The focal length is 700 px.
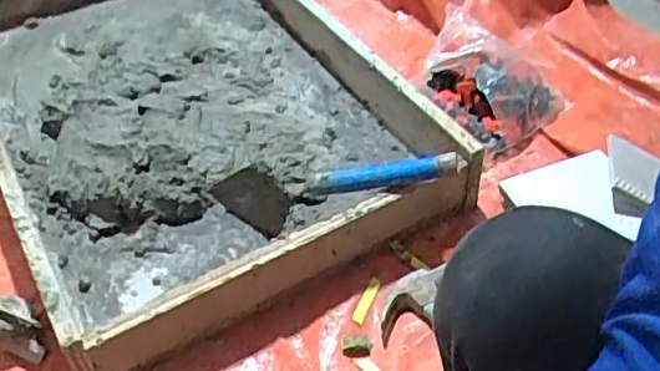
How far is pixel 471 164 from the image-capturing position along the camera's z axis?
857 mm

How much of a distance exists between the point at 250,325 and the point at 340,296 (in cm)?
12.2

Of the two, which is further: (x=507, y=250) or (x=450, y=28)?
(x=450, y=28)

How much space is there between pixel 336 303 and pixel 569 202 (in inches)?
12.69

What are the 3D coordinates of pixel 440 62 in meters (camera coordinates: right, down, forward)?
(0.164, -0.182, 1.039)

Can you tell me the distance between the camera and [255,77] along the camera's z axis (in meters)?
1.11

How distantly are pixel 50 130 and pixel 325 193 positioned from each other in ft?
1.36

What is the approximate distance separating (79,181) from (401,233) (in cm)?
41.3

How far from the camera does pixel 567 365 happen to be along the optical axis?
0.32 m

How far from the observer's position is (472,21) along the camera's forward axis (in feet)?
3.86

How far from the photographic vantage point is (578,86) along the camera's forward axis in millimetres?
1122

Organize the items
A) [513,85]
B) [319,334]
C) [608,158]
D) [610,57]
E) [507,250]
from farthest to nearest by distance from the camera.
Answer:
[610,57], [513,85], [608,158], [319,334], [507,250]

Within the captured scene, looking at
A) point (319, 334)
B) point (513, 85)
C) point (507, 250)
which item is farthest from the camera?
point (513, 85)

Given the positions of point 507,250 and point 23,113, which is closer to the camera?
point 507,250

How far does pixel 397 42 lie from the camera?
1.25 meters

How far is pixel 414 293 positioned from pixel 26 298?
1.460 ft

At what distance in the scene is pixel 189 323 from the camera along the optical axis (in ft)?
2.45

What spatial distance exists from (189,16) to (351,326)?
68.2 cm

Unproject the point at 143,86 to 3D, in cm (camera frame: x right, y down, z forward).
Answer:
(-27.8, -14.8, 104.3)

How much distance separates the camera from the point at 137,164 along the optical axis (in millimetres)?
899

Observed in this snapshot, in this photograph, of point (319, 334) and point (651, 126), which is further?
point (651, 126)

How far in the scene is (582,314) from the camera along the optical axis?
0.32m

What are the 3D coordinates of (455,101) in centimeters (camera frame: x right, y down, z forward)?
(18.4, -12.4, 103.0)
